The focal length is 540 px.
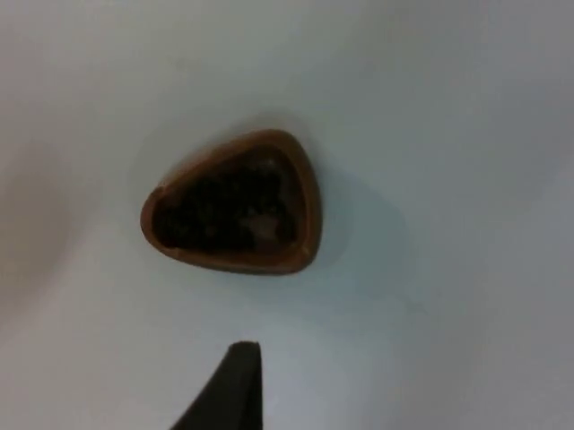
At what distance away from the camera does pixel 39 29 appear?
0.299 metres

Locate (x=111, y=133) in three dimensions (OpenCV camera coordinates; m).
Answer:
(-0.095, -0.053, 0.301)

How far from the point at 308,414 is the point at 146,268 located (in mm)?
122

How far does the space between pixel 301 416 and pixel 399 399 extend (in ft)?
0.181

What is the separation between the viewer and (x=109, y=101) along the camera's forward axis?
30.1 cm

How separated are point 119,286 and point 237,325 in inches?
2.70

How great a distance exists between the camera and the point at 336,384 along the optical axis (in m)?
0.306

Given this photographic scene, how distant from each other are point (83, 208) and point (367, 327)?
170 mm

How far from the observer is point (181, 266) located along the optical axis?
30.4 centimetres

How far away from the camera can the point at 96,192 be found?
30.2 cm

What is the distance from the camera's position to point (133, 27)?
0.299m

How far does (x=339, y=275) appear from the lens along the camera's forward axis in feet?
0.995

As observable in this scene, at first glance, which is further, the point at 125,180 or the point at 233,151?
the point at 125,180

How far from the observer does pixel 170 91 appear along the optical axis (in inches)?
11.82

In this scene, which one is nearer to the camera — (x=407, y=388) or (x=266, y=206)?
(x=266, y=206)

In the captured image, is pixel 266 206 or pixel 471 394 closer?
pixel 266 206

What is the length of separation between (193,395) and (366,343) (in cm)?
10.1

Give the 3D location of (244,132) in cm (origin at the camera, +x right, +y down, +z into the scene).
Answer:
(-2.3, -5.4, 30.1)

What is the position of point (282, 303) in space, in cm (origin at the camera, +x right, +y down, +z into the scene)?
(-0.2, 4.1, 30.4)

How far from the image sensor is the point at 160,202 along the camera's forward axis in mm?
283
